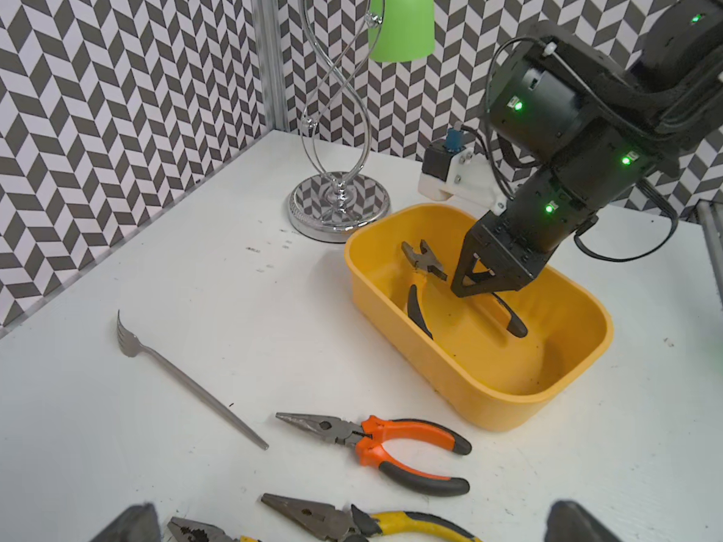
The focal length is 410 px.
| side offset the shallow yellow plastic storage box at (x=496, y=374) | 6 in to the right. |
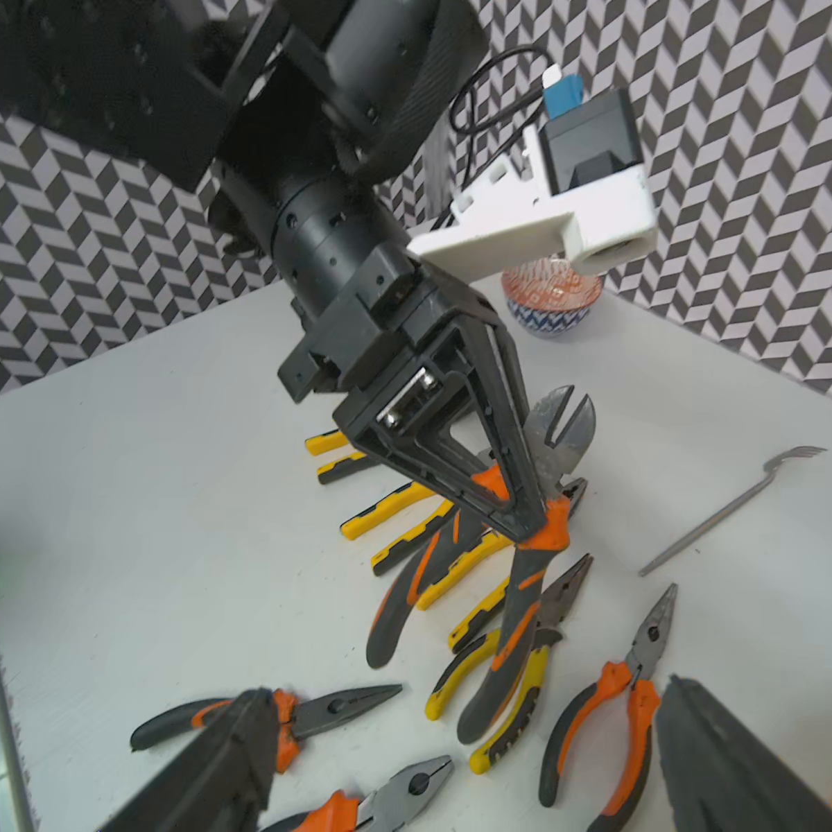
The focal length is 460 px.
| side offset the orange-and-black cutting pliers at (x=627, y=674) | 5 in to the right. |
